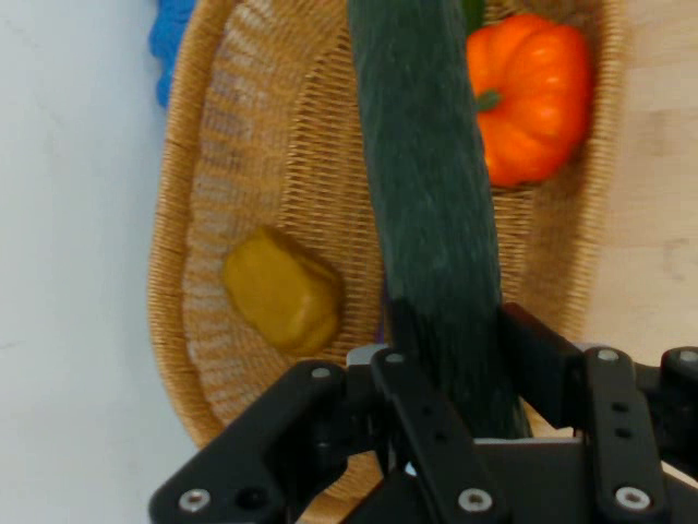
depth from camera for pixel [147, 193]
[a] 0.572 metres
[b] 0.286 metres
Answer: a
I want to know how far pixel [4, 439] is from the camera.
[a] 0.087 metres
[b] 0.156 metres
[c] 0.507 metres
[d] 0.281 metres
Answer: c
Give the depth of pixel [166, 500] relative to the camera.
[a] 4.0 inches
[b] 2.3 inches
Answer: a
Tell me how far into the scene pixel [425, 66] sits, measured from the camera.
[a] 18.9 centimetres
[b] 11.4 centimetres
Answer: a
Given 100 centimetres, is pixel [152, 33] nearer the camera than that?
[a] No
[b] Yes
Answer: b
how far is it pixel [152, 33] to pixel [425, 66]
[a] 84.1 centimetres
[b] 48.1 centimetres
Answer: b
